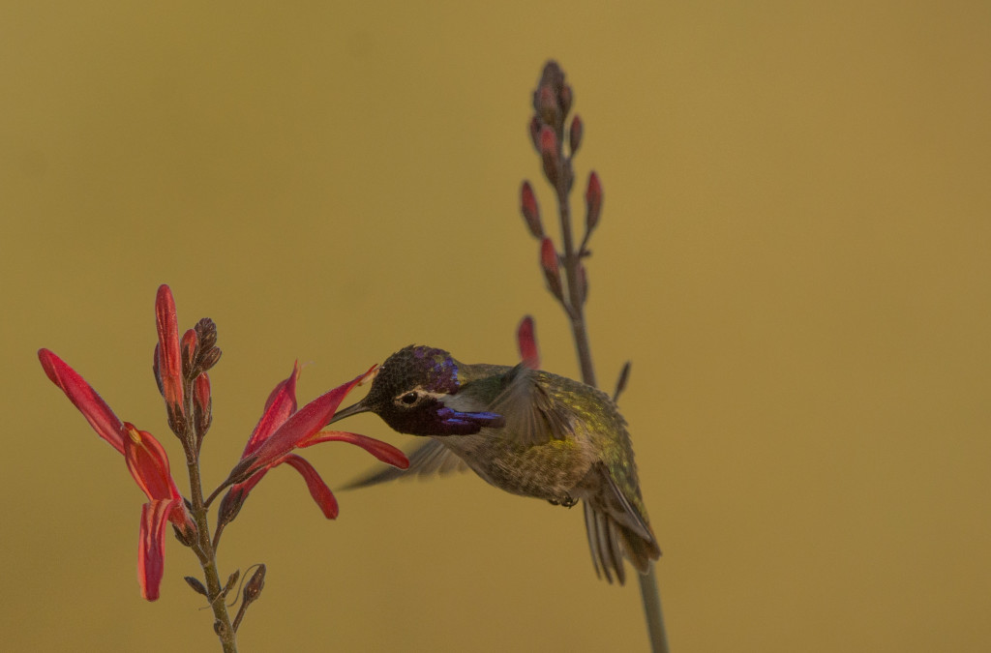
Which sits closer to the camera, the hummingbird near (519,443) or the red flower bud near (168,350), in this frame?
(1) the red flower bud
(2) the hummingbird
(1) the red flower bud

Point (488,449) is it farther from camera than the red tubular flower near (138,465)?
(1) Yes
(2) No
(1) Yes

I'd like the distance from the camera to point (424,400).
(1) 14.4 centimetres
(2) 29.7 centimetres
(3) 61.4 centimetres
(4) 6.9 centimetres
(2) 29.7 centimetres

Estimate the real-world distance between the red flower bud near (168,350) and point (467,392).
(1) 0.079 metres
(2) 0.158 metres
(1) 0.079 metres

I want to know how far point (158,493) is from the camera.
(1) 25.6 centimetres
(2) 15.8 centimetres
(1) 25.6 centimetres

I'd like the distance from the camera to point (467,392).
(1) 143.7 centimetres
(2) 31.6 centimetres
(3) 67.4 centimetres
(2) 31.6 centimetres

